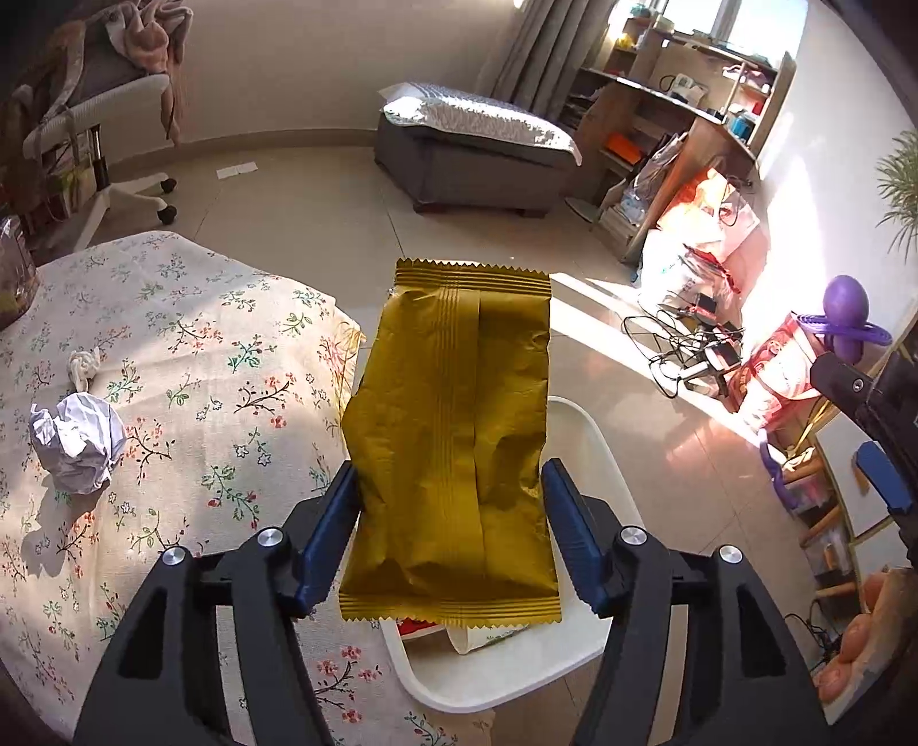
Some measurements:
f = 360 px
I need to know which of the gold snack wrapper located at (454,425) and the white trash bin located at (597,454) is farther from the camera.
That would be the white trash bin.

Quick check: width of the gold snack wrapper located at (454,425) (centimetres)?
Close to 6.3 cm.

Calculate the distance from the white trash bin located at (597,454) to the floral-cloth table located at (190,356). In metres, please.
It's about 0.363 m.

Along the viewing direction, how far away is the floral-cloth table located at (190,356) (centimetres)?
The depth is 23.5 cm.

